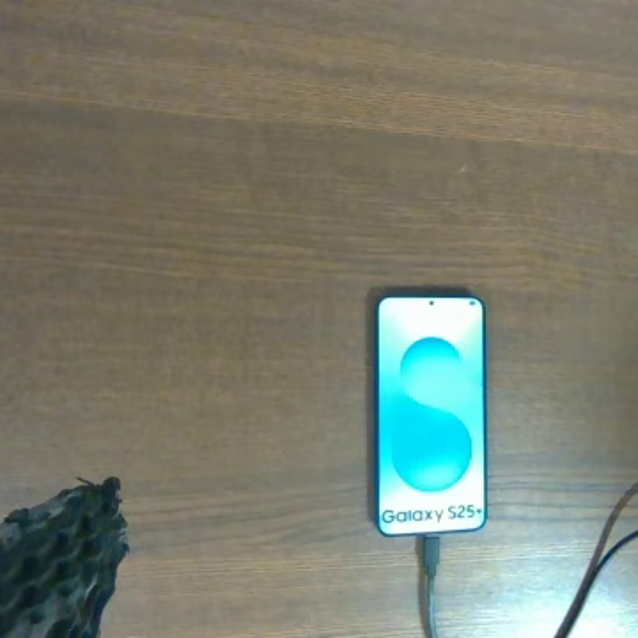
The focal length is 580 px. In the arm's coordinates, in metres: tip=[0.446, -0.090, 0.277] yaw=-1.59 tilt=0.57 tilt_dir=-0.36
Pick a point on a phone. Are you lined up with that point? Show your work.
Phone: pixel (427, 326)
Spot straight below the gripper: (302, 405)
Error right in the image ≈ 0.082 m
Error up in the image ≈ 0.053 m
Image right, in the arm's axes = (cos(yaw), sin(yaw)) = (cos(-1.59), sin(-1.59)) = (-0.019, -1.000)
Image up, in the arm's axes = (-sin(yaw), cos(yaw)) = (1.000, -0.019)
Move = error right × image right + error up × image up = 0.082 × (-0.019, -1.000) + 0.053 × (1.000, -0.019) = (0.051, -0.083) m
Target = tip + move = (0.446, -0.090) + (0.051, -0.083) = (0.497, -0.173) m
Distance to move = √(0.051² + (-0.083)²) = 0.097 m
Lined up (within 0.02 m)? 0.097 ≥ 0.02, so no
